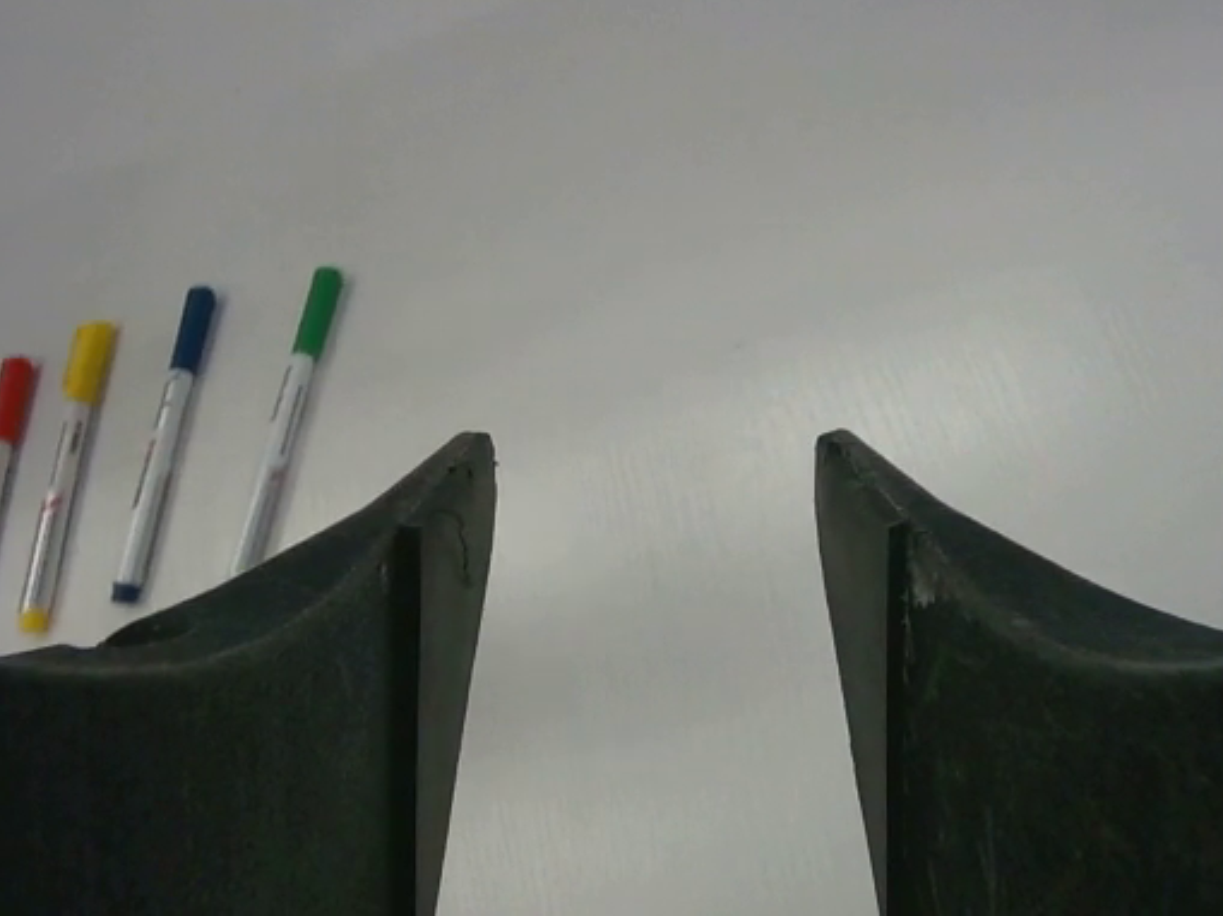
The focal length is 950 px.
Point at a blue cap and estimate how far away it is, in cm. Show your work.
Position in the image: (198, 301)
Opposite edges: (183, 369), (204, 287)
Size in pixels = √((204 - 183)² + (369 - 287)²) = 85 px
Actual size ≈ 3.9 cm
Distance from the camera = focal length × actual size / size in pixels = 950 × 3.9 / 85 = 43.6 cm
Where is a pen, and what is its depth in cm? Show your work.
Position in the image: (159, 458)
Opposite edges: (125, 601), (203, 286)
Size in pixels = √((203 - 125)² + (601 - 286)²) = 325 px
Actual size ≈ 14.0 cm
Distance from the camera = focal length × actual size / size in pixels = 950 × 14.0 / 325 = 40.9 cm
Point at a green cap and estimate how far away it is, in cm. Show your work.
Position in the image: (325, 289)
Opposite edges: (306, 351), (332, 268)
Size in pixels = √((332 - 306)² + (351 - 268)²) = 87 px
Actual size ≈ 3.8 cm
Distance from the camera = focal length × actual size / size in pixels = 950 × 3.8 / 87 = 41.5 cm
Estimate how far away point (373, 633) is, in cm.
8.7
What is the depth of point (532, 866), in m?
0.300
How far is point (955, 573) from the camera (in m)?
0.088
